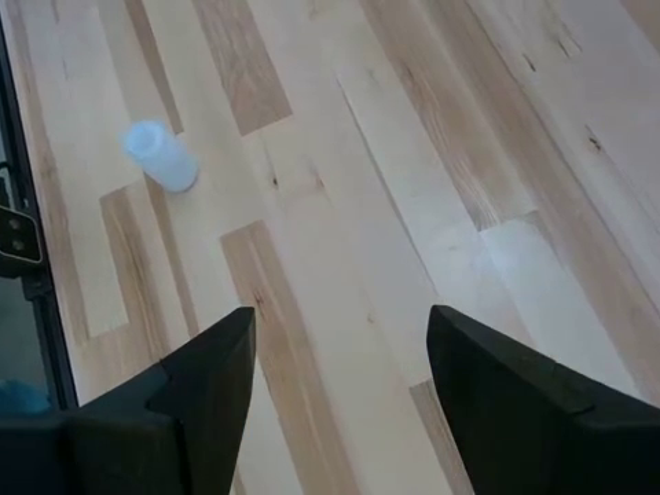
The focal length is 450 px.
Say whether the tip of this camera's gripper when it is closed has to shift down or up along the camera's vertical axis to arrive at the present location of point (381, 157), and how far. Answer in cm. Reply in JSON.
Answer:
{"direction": "up", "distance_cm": 8.8}

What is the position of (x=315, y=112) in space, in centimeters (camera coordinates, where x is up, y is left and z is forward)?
(10.9, 1.2, 35.8)

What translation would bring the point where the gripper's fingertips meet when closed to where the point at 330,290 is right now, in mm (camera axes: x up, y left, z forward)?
(-12, 3, 211)

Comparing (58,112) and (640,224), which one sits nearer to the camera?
(640,224)

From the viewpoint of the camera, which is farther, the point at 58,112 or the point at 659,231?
the point at 58,112

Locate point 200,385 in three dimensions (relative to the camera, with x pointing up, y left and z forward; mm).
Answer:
(-21, 20, 66)

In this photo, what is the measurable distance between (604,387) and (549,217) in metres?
0.27

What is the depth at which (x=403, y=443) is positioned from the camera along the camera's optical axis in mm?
289

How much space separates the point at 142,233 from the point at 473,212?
0.25 m

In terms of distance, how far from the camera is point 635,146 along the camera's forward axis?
1.058 feet

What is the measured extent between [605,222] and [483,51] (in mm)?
158

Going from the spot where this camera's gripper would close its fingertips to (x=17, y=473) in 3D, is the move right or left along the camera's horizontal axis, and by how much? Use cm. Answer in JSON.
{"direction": "left", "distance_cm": 2.9}

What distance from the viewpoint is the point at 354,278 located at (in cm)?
32.0

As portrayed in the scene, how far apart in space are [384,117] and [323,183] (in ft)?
0.23

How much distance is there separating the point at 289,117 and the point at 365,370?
0.673 feet

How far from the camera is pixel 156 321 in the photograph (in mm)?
328

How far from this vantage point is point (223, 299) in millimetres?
327

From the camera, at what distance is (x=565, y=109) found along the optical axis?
335 mm

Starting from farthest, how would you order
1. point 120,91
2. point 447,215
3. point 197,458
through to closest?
point 120,91
point 447,215
point 197,458

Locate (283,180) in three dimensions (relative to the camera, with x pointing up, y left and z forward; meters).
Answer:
(0.052, 0.037, 0.346)

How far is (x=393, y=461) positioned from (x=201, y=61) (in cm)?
35.3

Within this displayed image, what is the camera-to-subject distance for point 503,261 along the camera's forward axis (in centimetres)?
31.2

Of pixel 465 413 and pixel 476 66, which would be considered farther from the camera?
pixel 476 66

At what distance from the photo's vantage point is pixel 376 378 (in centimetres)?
30.1

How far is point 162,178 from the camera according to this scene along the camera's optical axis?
1.062 ft

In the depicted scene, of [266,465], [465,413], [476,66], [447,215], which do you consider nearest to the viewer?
[465,413]

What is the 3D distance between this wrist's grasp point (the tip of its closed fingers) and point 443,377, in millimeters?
26
